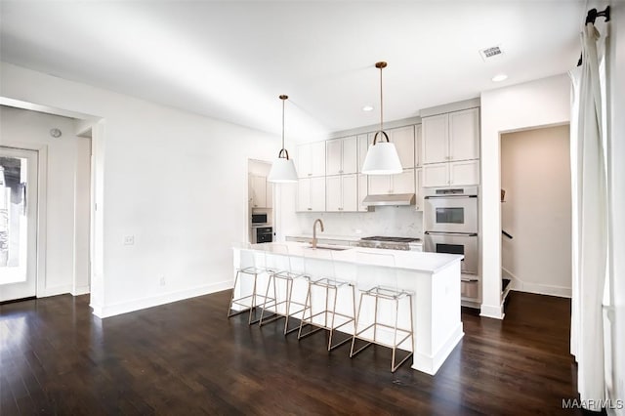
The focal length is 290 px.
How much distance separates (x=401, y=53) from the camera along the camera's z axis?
2.86 m

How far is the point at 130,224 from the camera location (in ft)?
13.2

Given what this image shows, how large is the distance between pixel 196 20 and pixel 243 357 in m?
2.91

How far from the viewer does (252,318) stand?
3.68m

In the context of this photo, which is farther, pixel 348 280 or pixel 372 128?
pixel 372 128

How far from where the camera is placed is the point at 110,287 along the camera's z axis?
3805 mm

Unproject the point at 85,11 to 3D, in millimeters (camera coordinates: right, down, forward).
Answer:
(-1732, -1501, 2244)

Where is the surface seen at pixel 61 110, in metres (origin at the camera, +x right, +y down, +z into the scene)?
(-2.98, -1.15, 3.49)

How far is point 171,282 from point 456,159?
4565 mm

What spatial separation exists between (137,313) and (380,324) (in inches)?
125

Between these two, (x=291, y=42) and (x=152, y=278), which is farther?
(x=152, y=278)

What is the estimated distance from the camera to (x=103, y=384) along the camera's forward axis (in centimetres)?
230

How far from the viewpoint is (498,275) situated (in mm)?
3766

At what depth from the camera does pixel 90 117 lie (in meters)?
3.77

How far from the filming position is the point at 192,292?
4660mm

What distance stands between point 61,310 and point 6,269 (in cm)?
128

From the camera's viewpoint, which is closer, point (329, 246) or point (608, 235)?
point (608, 235)

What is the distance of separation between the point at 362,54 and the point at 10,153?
209 inches

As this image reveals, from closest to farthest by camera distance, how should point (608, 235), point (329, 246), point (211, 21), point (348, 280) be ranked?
point (608, 235)
point (211, 21)
point (348, 280)
point (329, 246)

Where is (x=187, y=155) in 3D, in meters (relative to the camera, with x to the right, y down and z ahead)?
(-1.98, -0.83, 4.65)

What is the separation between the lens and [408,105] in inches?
172

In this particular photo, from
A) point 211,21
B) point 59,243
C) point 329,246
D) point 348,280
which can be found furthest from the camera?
point 59,243

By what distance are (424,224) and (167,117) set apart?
421cm
